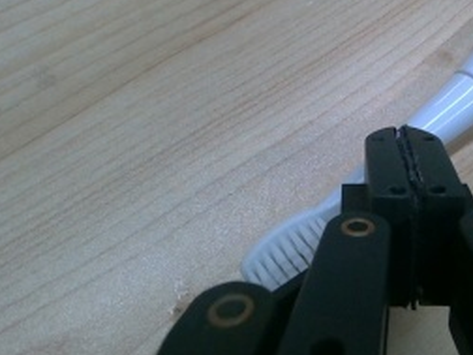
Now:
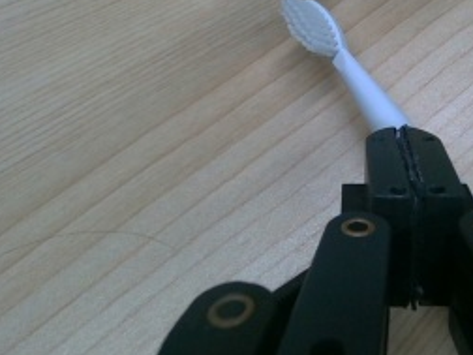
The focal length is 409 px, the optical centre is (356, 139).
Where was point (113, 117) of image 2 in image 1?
out of view
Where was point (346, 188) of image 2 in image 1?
on the gripper
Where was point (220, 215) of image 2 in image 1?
out of view
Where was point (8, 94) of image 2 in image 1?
out of view
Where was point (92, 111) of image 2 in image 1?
out of view
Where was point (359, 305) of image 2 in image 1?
on the gripper
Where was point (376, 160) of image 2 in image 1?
on the gripper
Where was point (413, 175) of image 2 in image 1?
on the gripper
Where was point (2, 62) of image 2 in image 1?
out of view
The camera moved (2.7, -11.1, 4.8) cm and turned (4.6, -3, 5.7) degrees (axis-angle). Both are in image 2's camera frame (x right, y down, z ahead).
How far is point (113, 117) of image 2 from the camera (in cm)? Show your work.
Match in image 1: out of view, so can't triangulate
Depth ~ 13.4 cm
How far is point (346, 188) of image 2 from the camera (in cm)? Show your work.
Match in image 1: it moves with the camera, so can't triangulate
Depth ~ 9.3 cm
